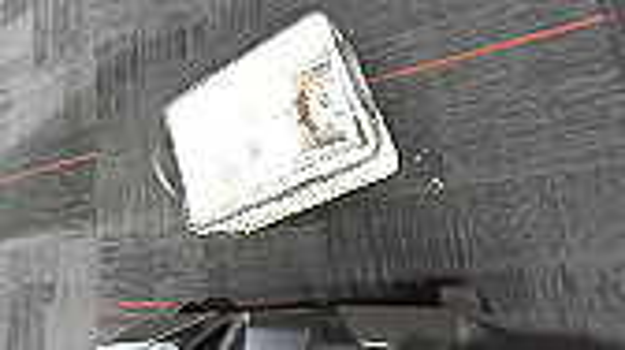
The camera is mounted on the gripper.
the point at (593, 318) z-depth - 0.50 metres
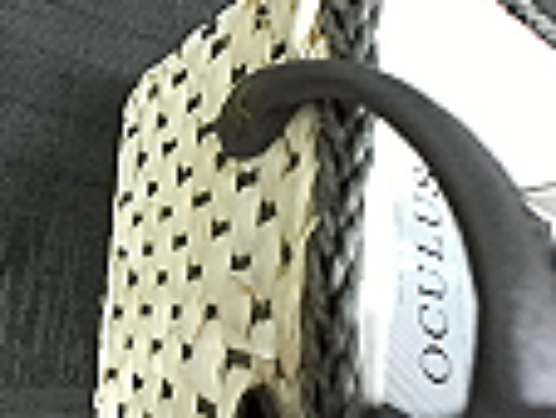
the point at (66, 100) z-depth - 0.45 metres
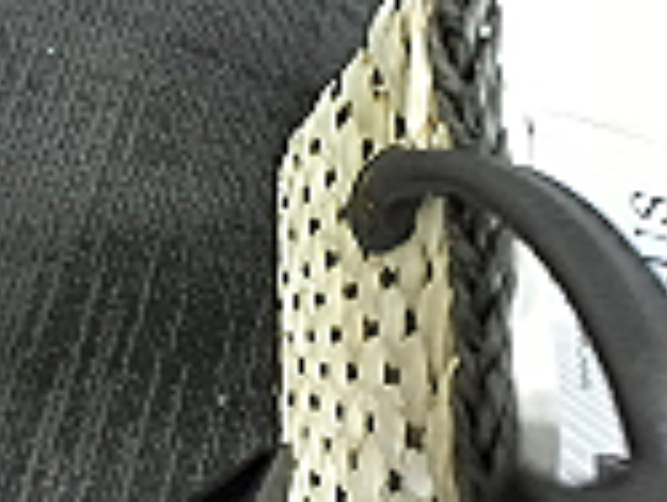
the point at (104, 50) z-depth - 0.25 metres
